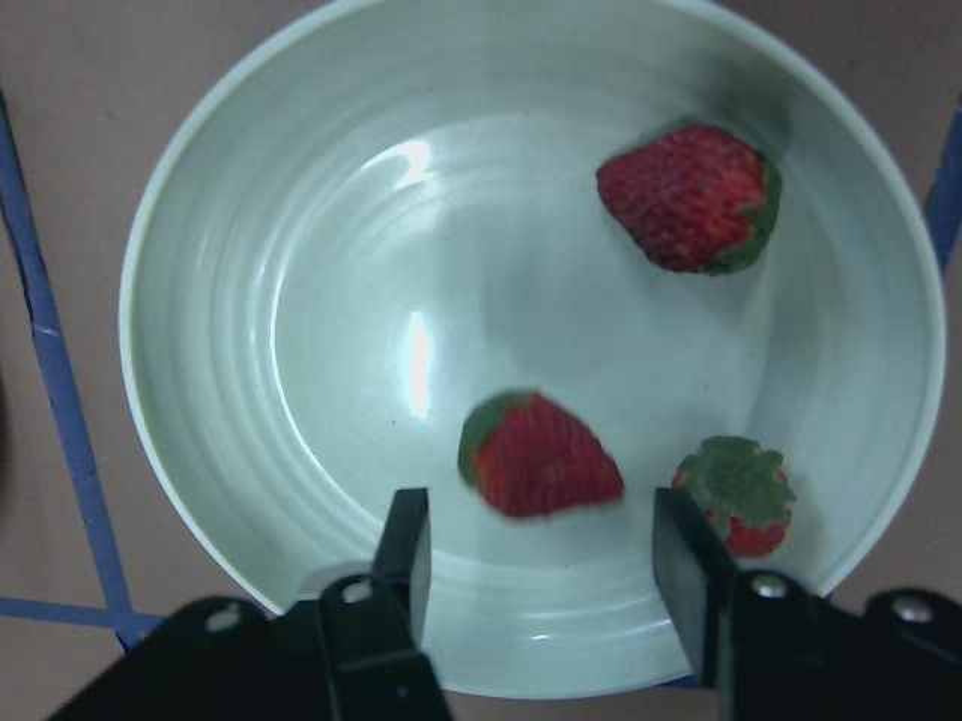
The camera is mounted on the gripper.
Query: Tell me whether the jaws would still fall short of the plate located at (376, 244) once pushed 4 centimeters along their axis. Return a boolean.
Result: False
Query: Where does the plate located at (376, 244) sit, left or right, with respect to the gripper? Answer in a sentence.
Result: In this image, the plate located at (376, 244) sits on the gripper's left.
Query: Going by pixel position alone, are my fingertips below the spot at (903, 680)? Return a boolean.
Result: False.
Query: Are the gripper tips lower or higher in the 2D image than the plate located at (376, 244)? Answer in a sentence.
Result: In the 2D image, the gripper tips appear lower than the plate located at (376, 244).
